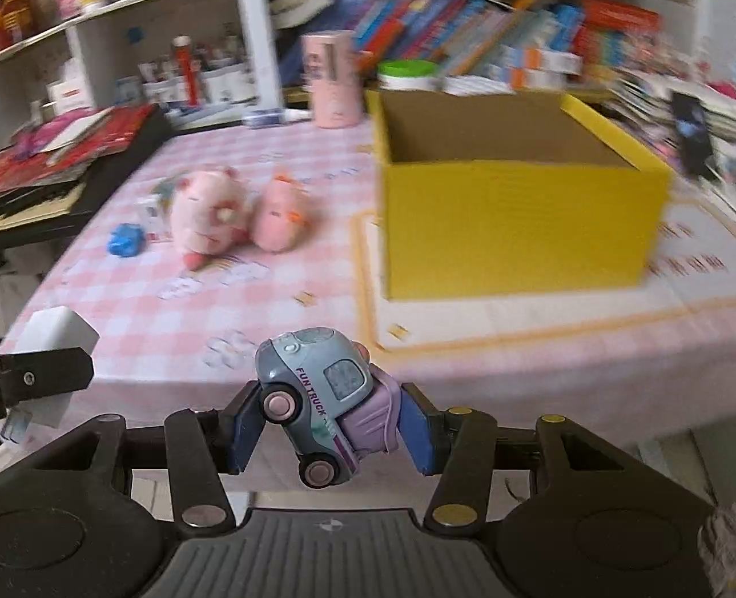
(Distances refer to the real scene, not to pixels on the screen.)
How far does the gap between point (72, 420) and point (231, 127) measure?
671 mm

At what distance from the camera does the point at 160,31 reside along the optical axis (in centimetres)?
82.1

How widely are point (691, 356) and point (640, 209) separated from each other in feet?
0.461

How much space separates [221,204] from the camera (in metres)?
0.343

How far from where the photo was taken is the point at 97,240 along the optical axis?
17.80 inches

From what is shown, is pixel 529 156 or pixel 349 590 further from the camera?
pixel 529 156

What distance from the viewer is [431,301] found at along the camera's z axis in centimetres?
34.2

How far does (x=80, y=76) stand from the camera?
67.6 centimetres

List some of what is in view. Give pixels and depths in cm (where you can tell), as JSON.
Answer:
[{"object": "charger", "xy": [59, 337]}, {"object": "blue toy", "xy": [125, 241], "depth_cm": 40.7}, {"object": "grey-blue toy truck", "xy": [318, 397], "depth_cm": 12.5}, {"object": "open yellow box", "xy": [515, 208], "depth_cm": 28.4}, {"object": "pink cylinder", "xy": [333, 80], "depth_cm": 61.5}, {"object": "green-lidded tub", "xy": [408, 74], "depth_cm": 61.2}]

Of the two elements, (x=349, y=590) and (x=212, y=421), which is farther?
(x=212, y=421)

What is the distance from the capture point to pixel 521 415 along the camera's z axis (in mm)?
314

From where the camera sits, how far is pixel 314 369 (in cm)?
12.7

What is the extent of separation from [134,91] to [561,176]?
0.949 m

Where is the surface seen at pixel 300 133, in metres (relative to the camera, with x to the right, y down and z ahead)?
(-0.108, -0.273, 0.664)

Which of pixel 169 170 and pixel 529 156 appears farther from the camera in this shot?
pixel 169 170

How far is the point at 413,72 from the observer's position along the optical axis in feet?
2.006

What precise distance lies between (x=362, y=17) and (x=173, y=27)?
0.506m

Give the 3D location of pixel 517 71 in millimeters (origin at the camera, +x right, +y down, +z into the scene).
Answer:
(299, -436, 709)
